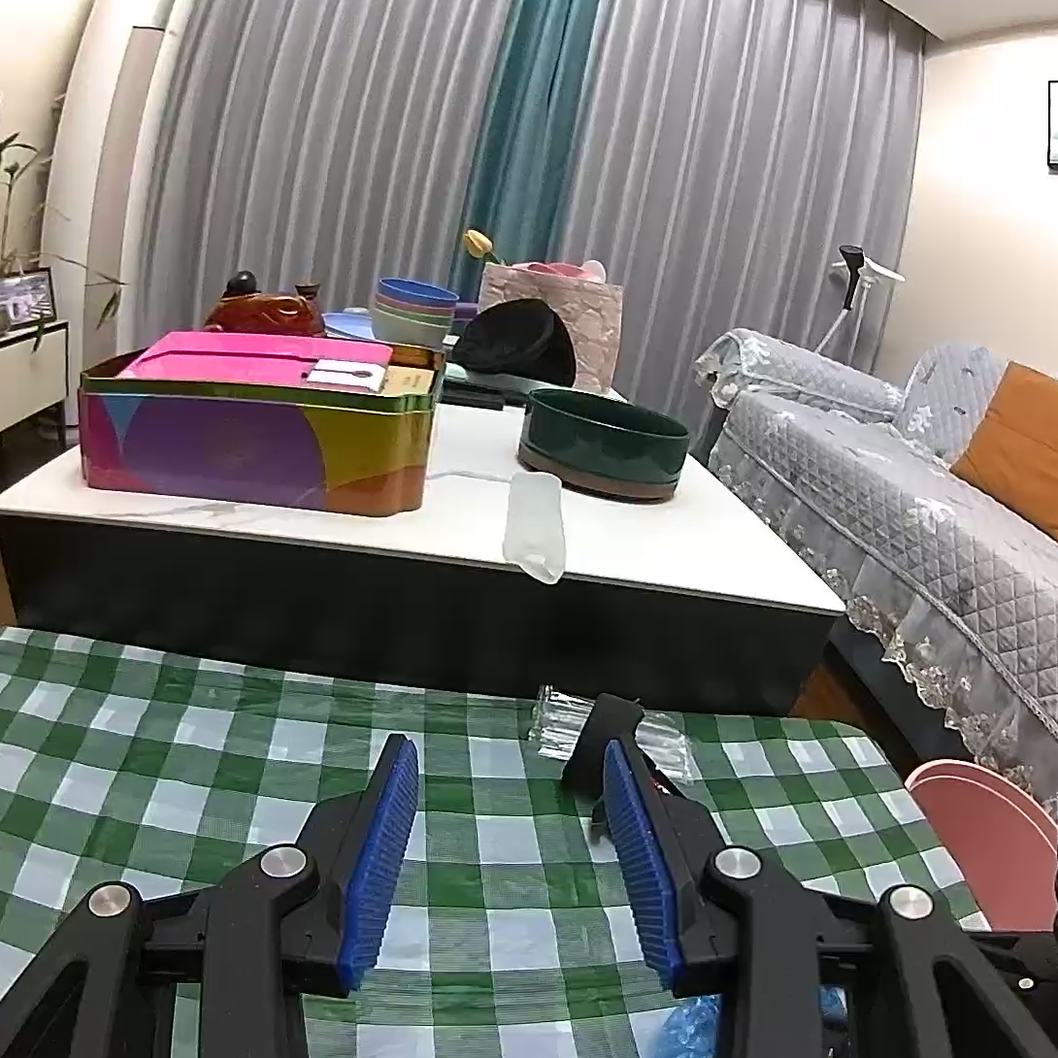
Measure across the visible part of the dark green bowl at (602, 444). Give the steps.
Real size ~ 13.7 cm
Edge pixels: (522, 426), (683, 467)
Apparent size = sqrt((683 - 522)**2 + (467 - 426)**2) = 166 px
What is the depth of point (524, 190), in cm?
167.1
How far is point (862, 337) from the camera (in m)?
1.976
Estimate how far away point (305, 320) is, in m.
0.431
